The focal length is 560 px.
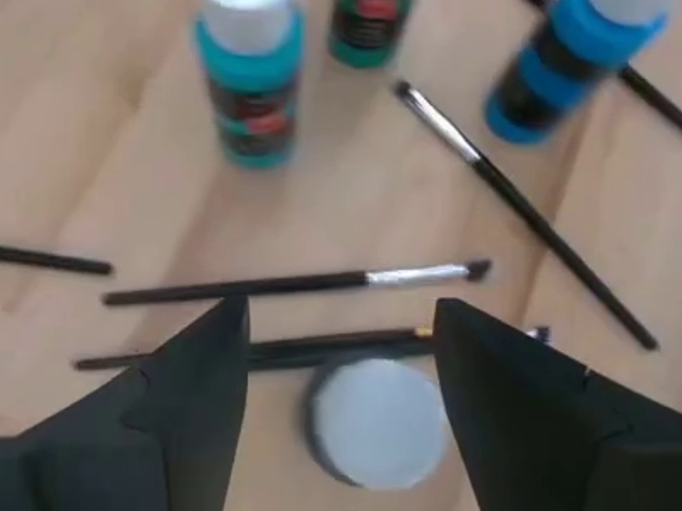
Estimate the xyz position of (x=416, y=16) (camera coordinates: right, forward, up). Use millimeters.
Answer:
(35, 260, 112)

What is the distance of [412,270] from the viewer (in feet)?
0.746

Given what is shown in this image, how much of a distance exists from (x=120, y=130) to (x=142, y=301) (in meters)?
0.076

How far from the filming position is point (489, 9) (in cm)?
26.5

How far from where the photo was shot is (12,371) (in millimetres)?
203

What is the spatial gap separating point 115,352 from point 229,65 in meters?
0.119

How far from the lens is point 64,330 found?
20.9 centimetres

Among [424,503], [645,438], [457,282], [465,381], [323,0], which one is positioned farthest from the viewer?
[323,0]

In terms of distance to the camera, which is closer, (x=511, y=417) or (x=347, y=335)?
(x=511, y=417)

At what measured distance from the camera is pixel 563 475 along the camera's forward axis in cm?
6.7

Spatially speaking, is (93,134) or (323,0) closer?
(93,134)

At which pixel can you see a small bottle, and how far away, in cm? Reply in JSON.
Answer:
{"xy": [375, 424], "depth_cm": 11.7}

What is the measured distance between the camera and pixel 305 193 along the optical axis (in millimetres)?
233

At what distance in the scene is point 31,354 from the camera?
0.206 metres

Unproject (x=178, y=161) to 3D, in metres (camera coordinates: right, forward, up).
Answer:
(-0.069, 0.231, 0.040)

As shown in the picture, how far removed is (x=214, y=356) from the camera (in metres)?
0.075

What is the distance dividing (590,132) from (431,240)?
0.296ft

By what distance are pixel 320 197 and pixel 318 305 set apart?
0.046 metres
